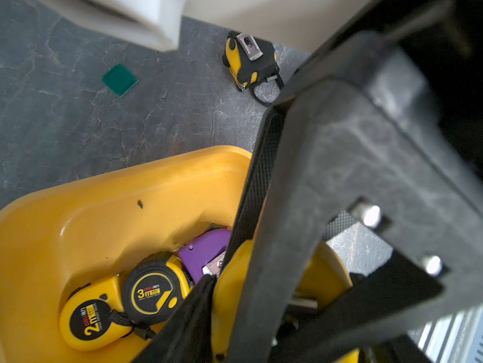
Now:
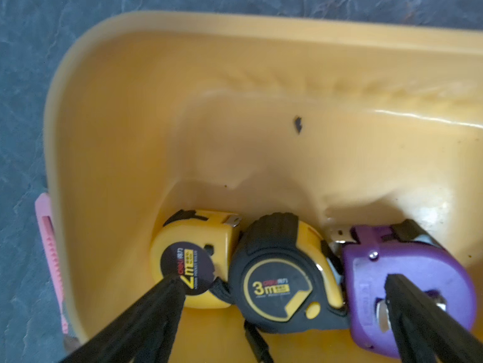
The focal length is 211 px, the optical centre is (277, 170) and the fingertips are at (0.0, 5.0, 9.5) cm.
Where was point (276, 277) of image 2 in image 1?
[152, 285]
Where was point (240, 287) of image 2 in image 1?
[129, 299]
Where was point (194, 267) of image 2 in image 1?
[96, 315]
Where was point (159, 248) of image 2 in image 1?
[66, 317]
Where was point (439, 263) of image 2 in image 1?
[222, 234]
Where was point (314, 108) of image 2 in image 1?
[146, 193]
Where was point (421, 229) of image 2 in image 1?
[214, 224]
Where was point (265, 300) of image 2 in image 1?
[145, 301]
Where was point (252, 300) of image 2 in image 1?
[137, 304]
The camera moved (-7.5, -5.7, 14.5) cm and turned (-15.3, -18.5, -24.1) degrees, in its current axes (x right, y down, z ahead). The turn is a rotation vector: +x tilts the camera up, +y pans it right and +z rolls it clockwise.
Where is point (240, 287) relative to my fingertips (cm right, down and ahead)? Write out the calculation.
In image 1: (129, 299)
Lens distortion: small
Corrected for the turn = (129, 299) rotated by (15.3, 18.5, 24.1) degrees = (201, 177)
Parallax in y = 177 - 287 = -110 px
Pixels from centre = 177 - 170 = 7 px
Depth = (focal length * move down - pixels from centre * move ahead) / parallax = (211 * (-5.7) - 7 * 14.5) / (-110) = (-1202.7 - 101.5) / (-110) = -1304.2 / (-110) = 11.9 cm
Right of the camera: about -2.1 cm
Down from the camera: about 6.2 cm
From the fingertips = (right, down, depth) - fingertips = (-2.1, 6.2, 11.9) - (0.0, 5.0, 9.5) = (-2.1, 1.2, 2.4) cm
Is that point where the fingertips would close? no
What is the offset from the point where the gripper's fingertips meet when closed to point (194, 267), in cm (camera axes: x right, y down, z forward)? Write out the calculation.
In image 1: (96, 315)
Lens distortion: small, but non-square pixels can throw off triangulation
Depth: about 13.0 cm
Right of the camera: about -5.2 cm
Down from the camera: about 5.6 cm
From the fingertips = (right, down, depth) - fingertips = (-5.2, 5.6, 13.0) - (0.0, 5.0, 9.5) = (-5.2, 0.6, 3.5) cm
Is that point where the fingertips would close? no
